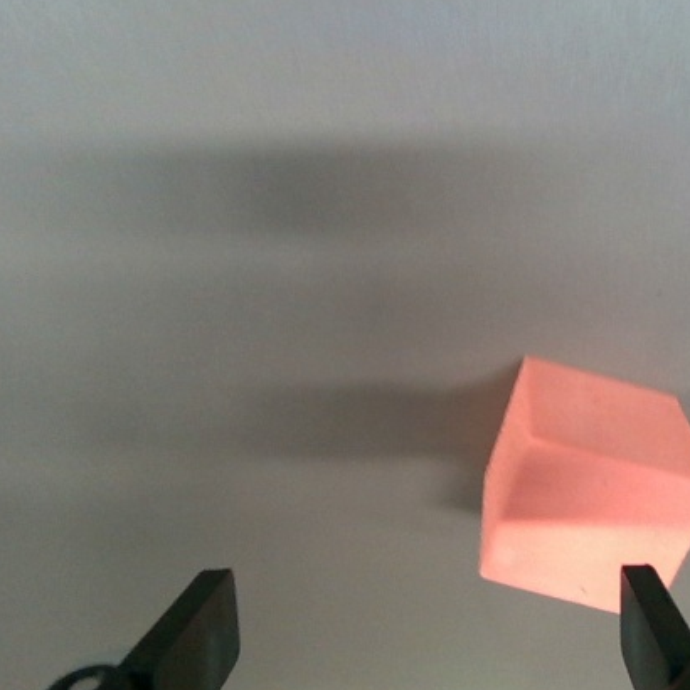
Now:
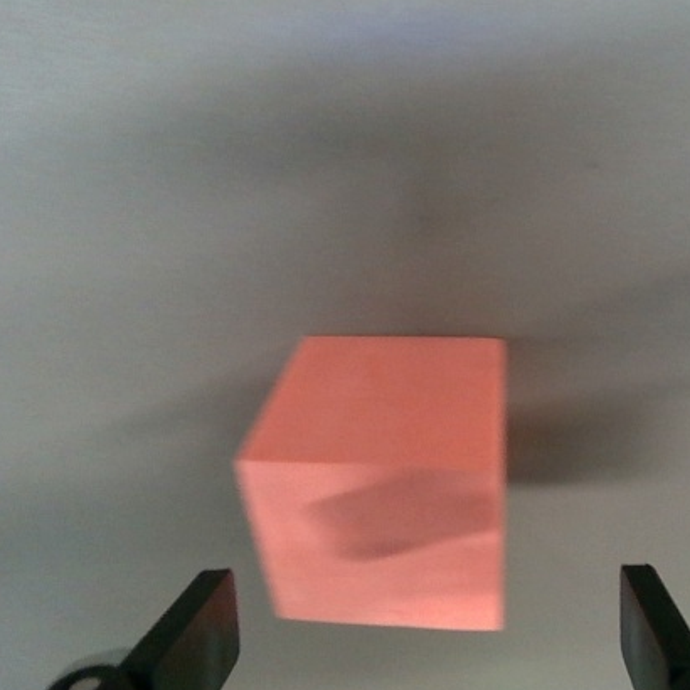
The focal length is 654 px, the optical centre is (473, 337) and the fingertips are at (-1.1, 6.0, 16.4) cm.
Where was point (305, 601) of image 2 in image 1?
[510, 565]
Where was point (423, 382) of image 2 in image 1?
[634, 415]
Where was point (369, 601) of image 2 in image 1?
[568, 574]
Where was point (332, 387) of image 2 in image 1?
[566, 400]
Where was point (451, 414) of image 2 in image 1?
[665, 444]
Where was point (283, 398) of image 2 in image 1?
[530, 397]
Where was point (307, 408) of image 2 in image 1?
[553, 410]
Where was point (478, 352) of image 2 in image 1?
[665, 404]
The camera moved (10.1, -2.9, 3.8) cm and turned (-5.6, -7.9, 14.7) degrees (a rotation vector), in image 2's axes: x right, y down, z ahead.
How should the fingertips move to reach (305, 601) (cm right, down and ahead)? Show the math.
Same point in image 1: (510, 565)
Lens distortion: small
With the camera's turn undone = (510, 565) rotated by (5.6, 7.9, -14.7) degrees = (647, 472)
Disparity in x = 647 - 305 = 342 px
Pixels from centre = 647 - 473 = 174 px
Depth = (focal length × move right - pixels from centre × move ahead) / disparity = (654 × 10.1 - 174 × 3.8) / 342 = (6605.4 - 661.2) / 342 = 5944.2 / 342 = 17.4 cm
Right of the camera = (x - centre x) × depth / focal length = (305 - 473) × 17.4 / 654 = -4.5 cm
Down from the camera = (y - centre y) × depth / focal length = (601 - 337) × 17.4 / 654 = 7.0 cm
Offset = (right, down, depth) - fingertips = (-4.5, 7.0, 17.4) - (-1.1, 6.0, 16.4) = (-3.4, 1.0, 1.0) cm
Between the fingers? maybe
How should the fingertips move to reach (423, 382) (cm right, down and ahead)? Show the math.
Same point in image 1: (634, 415)
Lens distortion: small
With the camera's turn undone = (634, 415) rotated by (5.6, 7.9, -14.7) degrees = (739, 296)
Disparity in x = 739 - 423 = 316 px
Pixels from centre = 739 - 473 = 266 px
Depth = (focal length × move right - pixels from centre × move ahead) / disparity = (654 × 10.1 - 266 × 3.8) / 316 = (6605.4 - 1010.8) / 316 = 5594.6 / 316 = 17.7 cm
Right of the camera = (x - centre x) × depth / focal length = (423 - 473) × 17.7 / 654 = -1.4 cm
Down from the camera = (y - centre y) × depth / focal length = (382 - 337) × 17.7 / 654 = 1.2 cm
Offset = (right, down, depth) - fingertips = (-1.4, 1.2, 17.7) - (-1.1, 6.0, 16.4) = (-0.3, -4.8, 1.3) cm
Between the fingers? no
